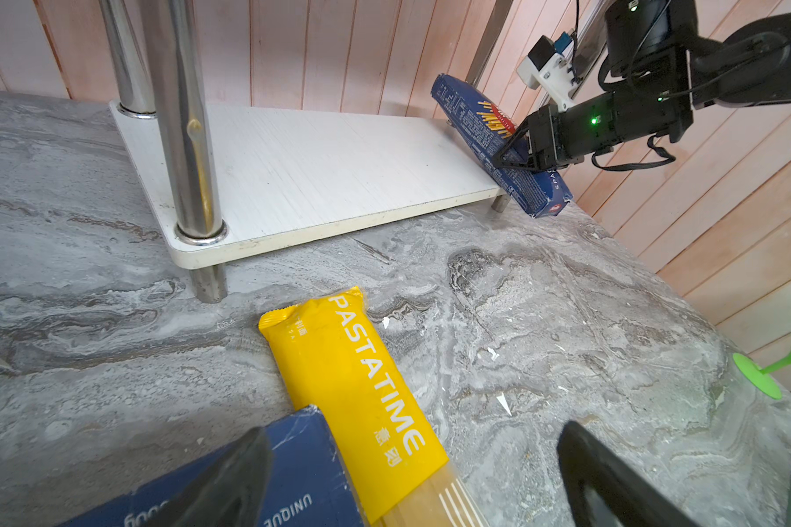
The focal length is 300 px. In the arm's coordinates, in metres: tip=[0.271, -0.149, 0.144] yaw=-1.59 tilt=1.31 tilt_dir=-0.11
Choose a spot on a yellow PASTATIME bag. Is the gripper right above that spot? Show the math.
Yellow PASTATIME bag: at (338, 368)
Going straight down, the gripper lands at: (366, 498)
Gap right in the picture ≈ -0.022 m
Gap up in the picture ≈ 0.079 m
Picture right, in the arm's axes = (cos(yaw), sin(yaw)) = (cos(-1.59), sin(-1.59)) = (-0.019, -1.000)
Picture up, in the arm's axes = (-sin(yaw), cos(yaw)) = (1.000, -0.019)
Move = gap right × picture right + gap up × picture up = -0.022 × (-0.019, -1.000) + 0.079 × (1.000, -0.019) = (0.079, 0.020) m
New position = tip + move = (0.271, -0.149) + (0.079, 0.020) = (0.350, -0.129) m
Distance to move = √(0.079² + 0.020²) = 0.081 m
Lined up (within 0.02 m)? 0.081 ≥ 0.02, so no
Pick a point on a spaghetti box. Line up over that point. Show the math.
Spaghetti box: at (540, 193)
Going straight down, the gripper lands at: (366, 498)
Gap right in the picture ≈ 0.193 m
Gap up in the picture ≈ 0.319 m
Picture right, in the arm's axes = (cos(yaw), sin(yaw)) = (cos(-1.59), sin(-1.59)) = (-0.019, -1.000)
Picture up, in the arm's axes = (-sin(yaw), cos(yaw)) = (1.000, -0.019)
Move = gap right × picture right + gap up × picture up = 0.193 × (-0.019, -1.000) + 0.319 × (1.000, -0.019) = (0.315, -0.199) m
New position = tip + move = (0.271, -0.149) + (0.315, -0.199) = (0.586, -0.348) m
Distance to move = √(0.315² + (-0.199)²) = 0.373 m
Lined up already (within 0.02 m)? 0.373 ≥ 0.02, so no
